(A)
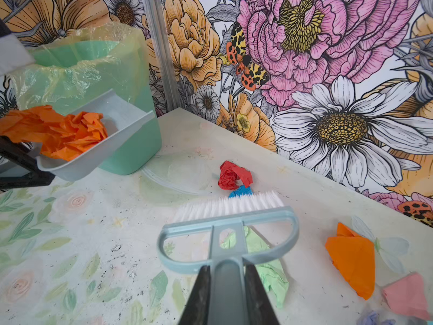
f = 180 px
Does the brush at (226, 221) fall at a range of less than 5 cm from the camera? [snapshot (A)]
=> no
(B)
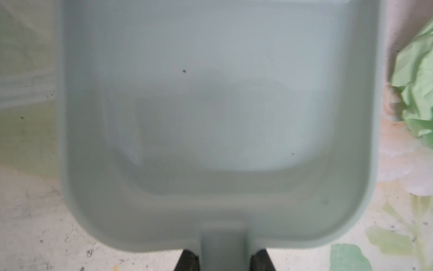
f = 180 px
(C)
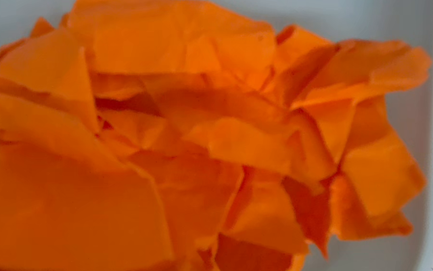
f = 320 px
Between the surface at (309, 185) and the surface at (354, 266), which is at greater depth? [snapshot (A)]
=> the surface at (309, 185)
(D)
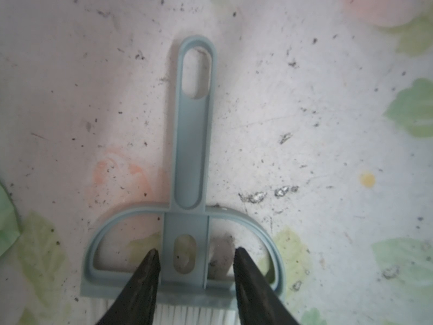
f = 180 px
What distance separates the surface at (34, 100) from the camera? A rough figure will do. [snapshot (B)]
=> roughly 12 cm
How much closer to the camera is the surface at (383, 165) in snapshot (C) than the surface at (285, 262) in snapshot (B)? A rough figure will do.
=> 5 cm
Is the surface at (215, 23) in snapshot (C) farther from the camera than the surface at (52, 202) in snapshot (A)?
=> no
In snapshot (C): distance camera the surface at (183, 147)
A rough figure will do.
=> roughly 8 cm
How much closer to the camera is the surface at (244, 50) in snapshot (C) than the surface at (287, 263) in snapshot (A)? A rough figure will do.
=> 24 cm
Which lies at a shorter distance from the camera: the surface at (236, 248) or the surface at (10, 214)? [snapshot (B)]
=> the surface at (236, 248)
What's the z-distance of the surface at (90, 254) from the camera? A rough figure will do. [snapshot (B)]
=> roughly 13 cm
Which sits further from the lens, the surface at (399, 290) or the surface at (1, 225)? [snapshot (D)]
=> the surface at (399, 290)
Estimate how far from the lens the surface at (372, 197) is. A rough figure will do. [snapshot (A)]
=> roughly 43 cm
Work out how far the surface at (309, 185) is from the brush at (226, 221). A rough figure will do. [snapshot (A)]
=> roughly 41 cm
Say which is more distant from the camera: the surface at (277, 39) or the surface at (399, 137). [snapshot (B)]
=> the surface at (399, 137)
